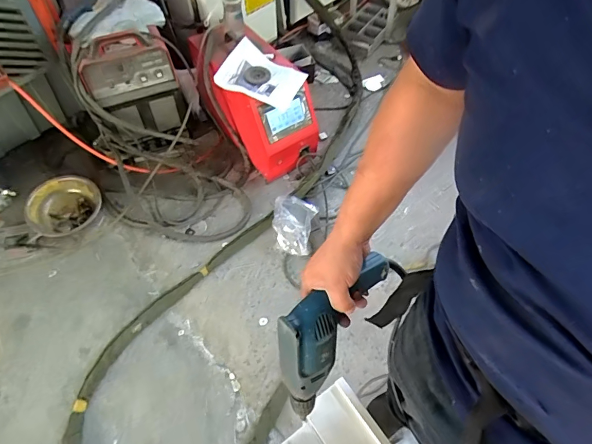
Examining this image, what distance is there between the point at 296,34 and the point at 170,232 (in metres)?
1.513

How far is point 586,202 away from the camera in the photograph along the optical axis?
0.715ft

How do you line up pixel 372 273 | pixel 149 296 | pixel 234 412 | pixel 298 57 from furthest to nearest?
pixel 298 57 > pixel 149 296 > pixel 234 412 > pixel 372 273

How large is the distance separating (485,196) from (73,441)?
1349 millimetres

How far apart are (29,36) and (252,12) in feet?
3.345

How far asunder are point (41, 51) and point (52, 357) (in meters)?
1.071

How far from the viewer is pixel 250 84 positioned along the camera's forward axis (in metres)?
1.524

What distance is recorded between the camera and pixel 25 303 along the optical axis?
144.3cm

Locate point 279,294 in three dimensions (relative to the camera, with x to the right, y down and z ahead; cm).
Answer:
(-6.1, 25.7, 143.0)

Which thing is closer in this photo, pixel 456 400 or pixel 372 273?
pixel 456 400

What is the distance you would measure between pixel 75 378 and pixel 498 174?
1474 millimetres

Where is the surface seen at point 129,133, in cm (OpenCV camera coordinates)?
(-65.9, -35.1, 159.1)

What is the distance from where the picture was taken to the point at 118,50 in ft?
4.493

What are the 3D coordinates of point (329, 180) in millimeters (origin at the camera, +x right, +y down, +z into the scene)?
(146, -181, 1712)

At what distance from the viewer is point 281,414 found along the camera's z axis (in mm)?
1220

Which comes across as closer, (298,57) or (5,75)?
(5,75)

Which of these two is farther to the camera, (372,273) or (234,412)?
(234,412)

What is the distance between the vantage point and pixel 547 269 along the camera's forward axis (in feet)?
0.839

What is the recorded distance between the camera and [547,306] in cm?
26.9

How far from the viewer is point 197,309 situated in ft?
4.648

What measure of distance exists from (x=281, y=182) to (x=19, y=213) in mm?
1075

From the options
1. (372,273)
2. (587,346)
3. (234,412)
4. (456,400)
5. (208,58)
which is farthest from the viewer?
(208,58)

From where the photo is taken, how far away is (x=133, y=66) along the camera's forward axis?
1.417m
